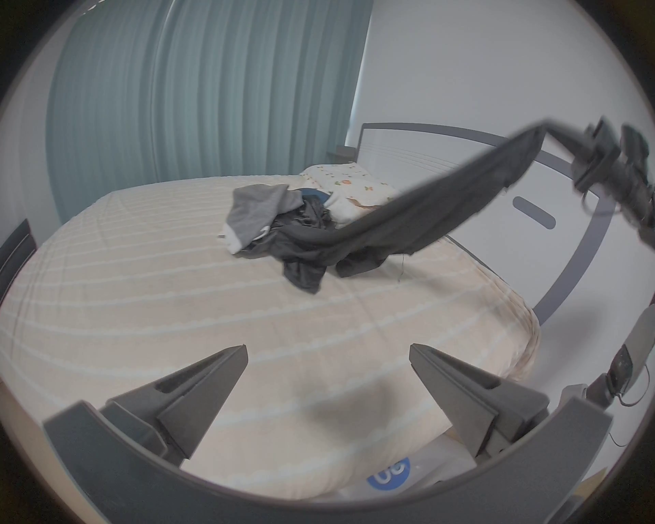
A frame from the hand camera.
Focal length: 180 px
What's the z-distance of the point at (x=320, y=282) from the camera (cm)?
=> About 37.5 cm.
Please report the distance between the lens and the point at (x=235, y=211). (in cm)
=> About 45.6 cm.
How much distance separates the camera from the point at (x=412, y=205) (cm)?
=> About 23.0 cm.
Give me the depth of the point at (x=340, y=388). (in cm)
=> About 21.0 cm.
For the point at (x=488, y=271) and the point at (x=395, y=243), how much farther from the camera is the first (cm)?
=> About 18.6 cm.
